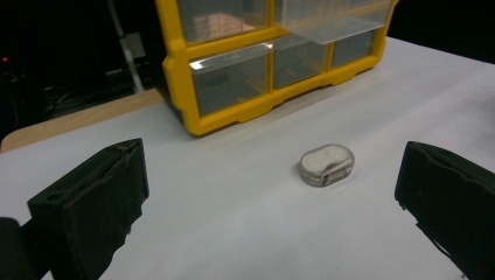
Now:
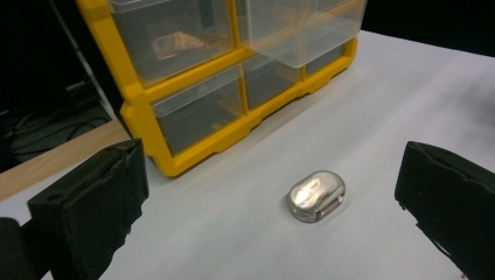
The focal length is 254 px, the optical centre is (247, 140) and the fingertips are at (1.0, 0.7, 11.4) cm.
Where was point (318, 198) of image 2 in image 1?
[327, 165]
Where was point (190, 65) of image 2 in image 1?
[228, 35]
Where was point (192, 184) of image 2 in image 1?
[212, 145]
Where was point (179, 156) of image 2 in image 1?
[205, 118]
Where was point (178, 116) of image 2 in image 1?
[209, 86]
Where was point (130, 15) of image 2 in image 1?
out of view
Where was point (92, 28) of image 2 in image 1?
out of view
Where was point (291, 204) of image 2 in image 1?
[301, 168]
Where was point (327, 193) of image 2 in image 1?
[336, 162]
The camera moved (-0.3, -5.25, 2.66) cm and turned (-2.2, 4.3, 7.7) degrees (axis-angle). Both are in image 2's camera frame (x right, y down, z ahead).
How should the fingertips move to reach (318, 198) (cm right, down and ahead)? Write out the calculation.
Same point in image 1: (327, 165)
Lens distortion: small
Corrected for the turn = (327, 165) rotated by (2.2, -4.3, -7.7) degrees = (308, 145)
Shift in y = 145 − 198 = -53 px
Pixels from centre = 145 − 140 = 5 px
Depth = (focal length × move down − pixels from centre × move ahead) / shift = (254 × (-5.25) − 5 × 2.66) / (-53) = (-1333.5 − 13.3) / (-53) = -1346.8 / (-53) = 25.4 cm
Right of the camera = (x − centre x) × depth / focal length = (318 − 247) × 25.4 / 254 = 7.1 cm
Down from the camera = (y − centre y) × depth / focal length = (198 − 140) × 25.4 / 254 = 5.8 cm
From the fingertips = (right, down, depth) − fingertips = (7.1, 5.8, 25.4) − (1.0, 0.7, 11.4) = (6.1, 5.1, 14.0) cm
Between the fingers? no
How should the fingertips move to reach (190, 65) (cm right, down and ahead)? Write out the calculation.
Same point in image 1: (228, 35)
Lens distortion: small
Corrected for the turn = (228, 35) rotated by (2.2, -4.3, -7.7) degrees = (193, 27)
Shift in y = 27 − 65 = -38 px
Pixels from centre = 27 − 140 = -113 px
Depth = (focal length × move down − pixels from centre × move ahead) / shift = (254 × (-5.25) − (-113) × 2.66) / (-38) = (-1333.5 − (-300.58)) / (-38) = -1032.92 / (-38) = 27.2 cm
Right of the camera = (x − centre x) × depth / focal length = (190 − 247) × 27.2 / 254 = -6.1 cm
Down from the camera = (y − centre y) × depth / focal length = (65 − 140) × 27.2 / 254 = -8.0 cm
From the fingertips = (right, down, depth) − fingertips = (-6.1, -8.0, 27.2) − (1.0, 0.7, 11.4) = (-7.1, -8.7, 15.8) cm
Between the fingers? no
